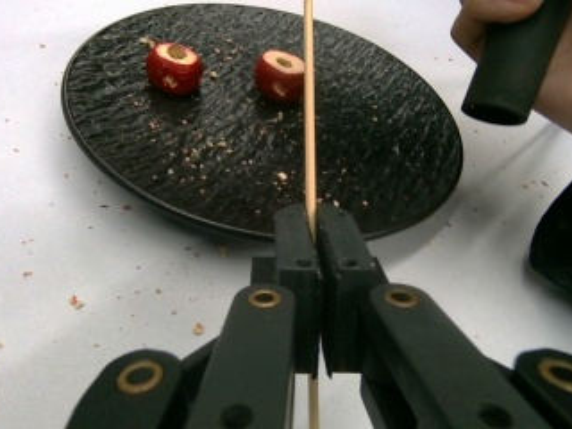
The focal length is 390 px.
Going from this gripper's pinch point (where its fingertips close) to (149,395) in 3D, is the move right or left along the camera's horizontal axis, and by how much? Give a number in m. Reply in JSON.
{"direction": "left", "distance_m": 0.024}

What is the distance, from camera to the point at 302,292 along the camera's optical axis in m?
0.079

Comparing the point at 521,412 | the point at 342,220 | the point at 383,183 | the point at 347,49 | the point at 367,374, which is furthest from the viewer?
the point at 347,49

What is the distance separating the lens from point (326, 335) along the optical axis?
0.275 ft

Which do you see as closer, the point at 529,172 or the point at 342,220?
the point at 342,220

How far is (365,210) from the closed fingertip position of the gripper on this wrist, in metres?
0.063

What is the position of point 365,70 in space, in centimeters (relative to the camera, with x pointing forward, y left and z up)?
(26.0, -5.3, 9.6)

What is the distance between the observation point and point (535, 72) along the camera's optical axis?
139 mm

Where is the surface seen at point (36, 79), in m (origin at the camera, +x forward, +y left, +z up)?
(0.208, 0.139, 0.075)

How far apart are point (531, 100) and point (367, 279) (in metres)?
0.110

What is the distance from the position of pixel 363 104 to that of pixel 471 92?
9.7cm

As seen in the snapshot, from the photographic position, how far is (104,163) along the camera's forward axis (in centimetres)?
14.6

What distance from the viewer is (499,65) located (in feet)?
0.464

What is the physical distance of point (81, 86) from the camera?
0.177 m

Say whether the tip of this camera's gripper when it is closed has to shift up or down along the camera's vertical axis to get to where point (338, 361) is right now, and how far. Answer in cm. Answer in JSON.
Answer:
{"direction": "down", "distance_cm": 2.4}

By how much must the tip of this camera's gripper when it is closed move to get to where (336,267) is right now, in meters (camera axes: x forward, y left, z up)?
(-0.035, -0.005, -0.004)

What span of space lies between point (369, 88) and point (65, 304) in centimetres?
20.9

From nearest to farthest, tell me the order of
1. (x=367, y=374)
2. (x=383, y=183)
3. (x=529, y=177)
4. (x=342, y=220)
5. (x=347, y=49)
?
(x=367, y=374) → (x=342, y=220) → (x=383, y=183) → (x=529, y=177) → (x=347, y=49)

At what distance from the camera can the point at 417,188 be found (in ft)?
0.605

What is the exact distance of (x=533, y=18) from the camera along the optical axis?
0.137 metres

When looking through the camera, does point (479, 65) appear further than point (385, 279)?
Yes

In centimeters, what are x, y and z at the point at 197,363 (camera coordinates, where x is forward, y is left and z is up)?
(6.6, 1.5, -2.6)

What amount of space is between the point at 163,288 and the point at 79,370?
0.038 metres

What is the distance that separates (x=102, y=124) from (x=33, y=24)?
14.3cm

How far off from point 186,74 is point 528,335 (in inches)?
7.85

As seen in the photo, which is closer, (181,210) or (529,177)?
(181,210)

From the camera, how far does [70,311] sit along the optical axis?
0.426ft
